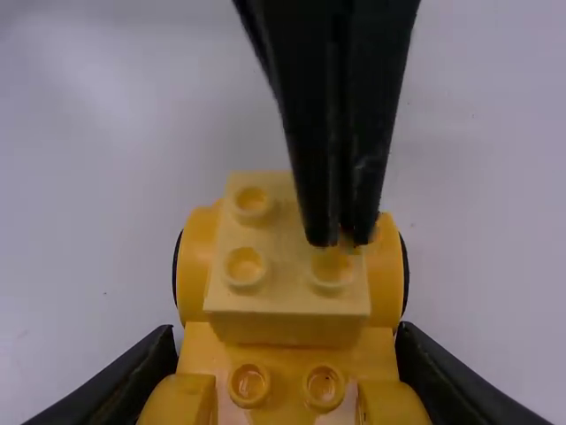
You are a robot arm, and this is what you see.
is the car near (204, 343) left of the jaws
Yes
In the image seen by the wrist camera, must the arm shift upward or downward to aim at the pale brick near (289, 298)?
It's up.
